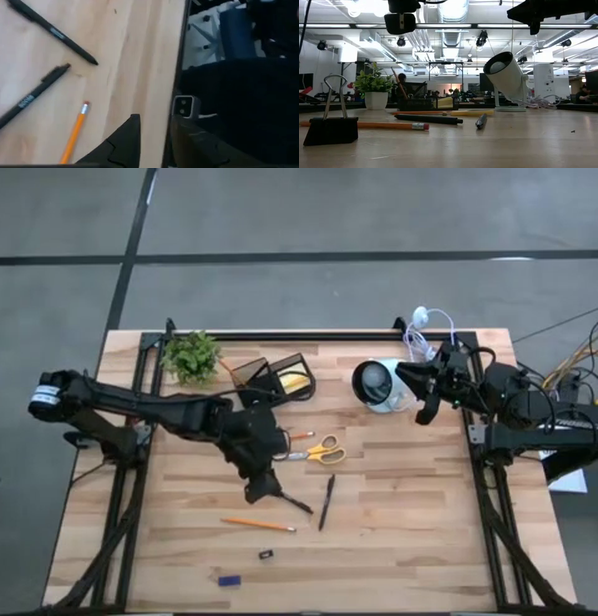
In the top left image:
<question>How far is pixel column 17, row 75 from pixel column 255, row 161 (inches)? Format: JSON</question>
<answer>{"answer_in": 9.4}</answer>
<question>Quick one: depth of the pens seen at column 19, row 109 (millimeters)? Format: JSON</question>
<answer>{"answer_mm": 211}</answer>
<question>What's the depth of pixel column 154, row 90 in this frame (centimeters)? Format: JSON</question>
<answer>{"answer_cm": 36.2}</answer>
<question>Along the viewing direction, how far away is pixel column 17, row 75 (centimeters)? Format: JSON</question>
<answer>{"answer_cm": 21.5}</answer>
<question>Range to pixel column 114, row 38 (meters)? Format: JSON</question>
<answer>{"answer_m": 0.309}</answer>
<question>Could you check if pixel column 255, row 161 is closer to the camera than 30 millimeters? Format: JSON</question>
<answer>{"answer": false}</answer>
